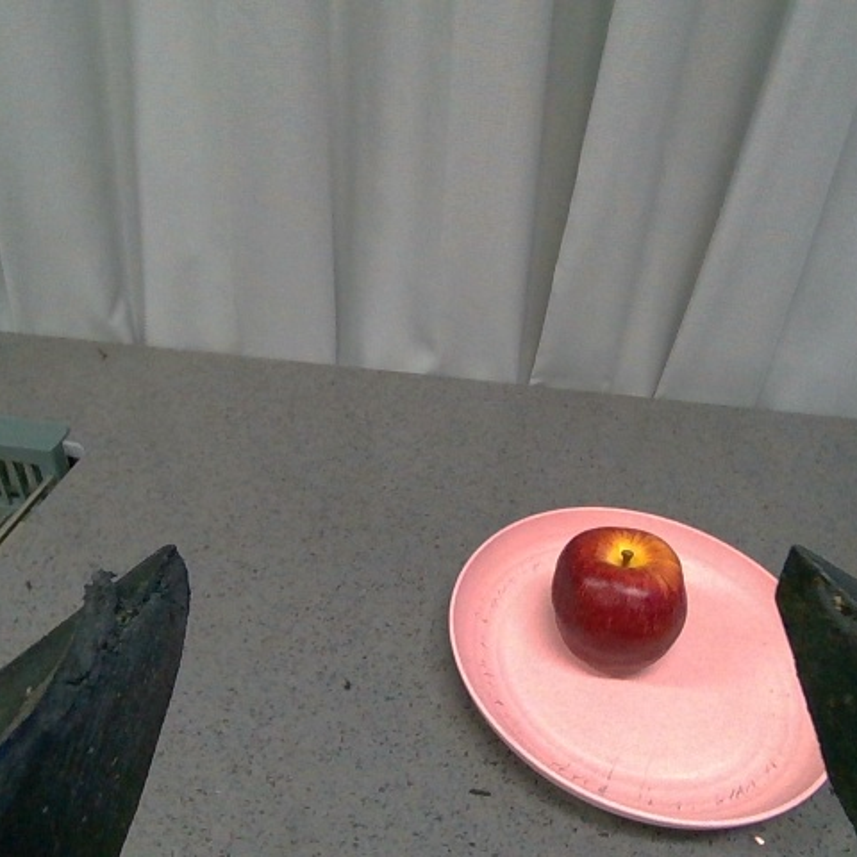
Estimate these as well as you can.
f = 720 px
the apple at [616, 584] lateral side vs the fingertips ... right
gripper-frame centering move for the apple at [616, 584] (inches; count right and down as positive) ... [4.1, 7.8]
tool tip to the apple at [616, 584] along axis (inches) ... 8.7
